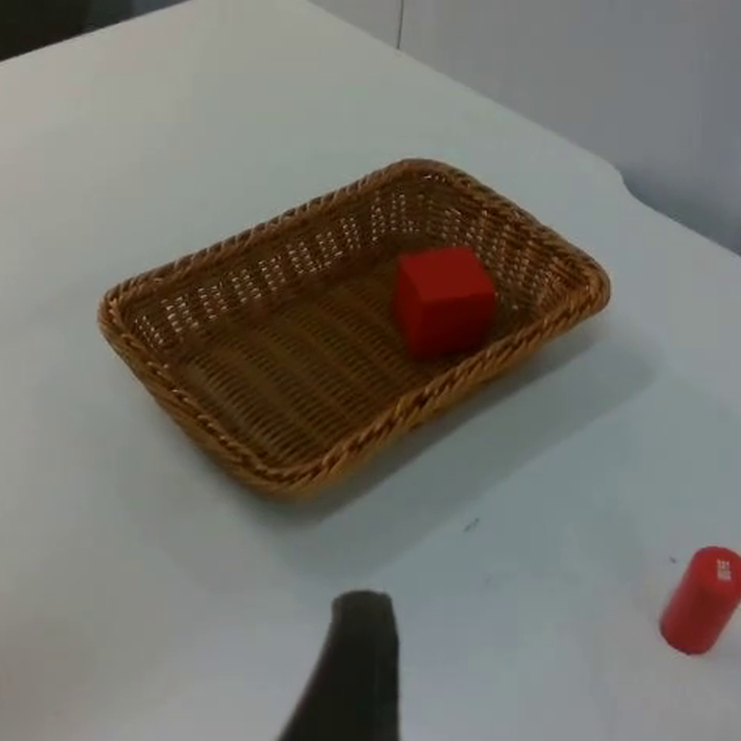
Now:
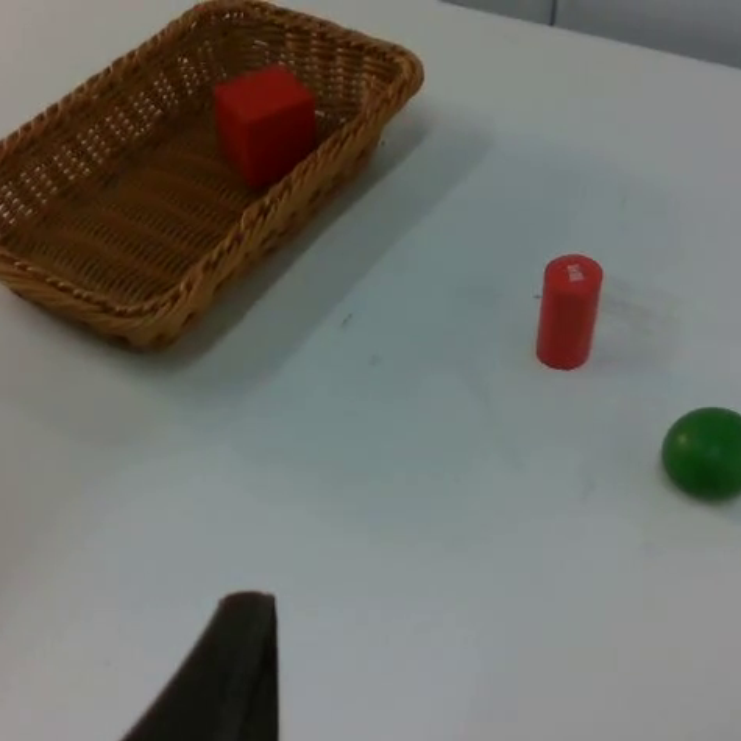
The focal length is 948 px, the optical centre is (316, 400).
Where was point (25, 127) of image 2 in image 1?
[215, 247]
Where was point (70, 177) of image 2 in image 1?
[242, 299]
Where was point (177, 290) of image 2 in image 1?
[319, 463]
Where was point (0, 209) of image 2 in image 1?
[171, 318]
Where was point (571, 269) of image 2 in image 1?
[721, 565]
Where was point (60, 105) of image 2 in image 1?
[252, 232]
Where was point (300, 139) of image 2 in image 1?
[471, 325]
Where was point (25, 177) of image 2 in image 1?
[202, 292]
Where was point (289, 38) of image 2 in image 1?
[483, 215]
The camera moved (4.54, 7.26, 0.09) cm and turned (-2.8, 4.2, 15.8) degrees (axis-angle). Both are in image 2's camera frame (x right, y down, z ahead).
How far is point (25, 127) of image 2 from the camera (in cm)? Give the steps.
Same point in image 1: (215, 247)
Lens distortion: small
With the camera's turn undone = (215, 247) rotated by (2.8, -4.2, -15.8) degrees = (98, 241)
Shift in y = 241 - 127 = 114 px
Pixels from centre = 241 - 400 = -159 px
Depth = (focal length × move down - pixels from centre × move ahead) / shift = (948 × 7.26 - (-159) × 0.09) / 114 = (6882.48 - (-14.31)) / 114 = 6896.79 / 114 = 60.5 cm
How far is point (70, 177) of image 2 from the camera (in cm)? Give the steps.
Same point in image 1: (242, 299)
Lens distortion: small
With the camera's turn undone = (242, 299) rotated by (2.8, -4.2, -15.8) degrees = (140, 285)
Shift in y = 285 - 177 = 108 px
Pixels from centre = 285 - 400 = -115 px
Depth = (focal length × move down - pixels from centre × move ahead) / shift = (948 × 7.26 - (-115) × 0.09) / 108 = (6882.48 - (-10.35)) / 108 = 6892.83 / 108 = 63.8 cm
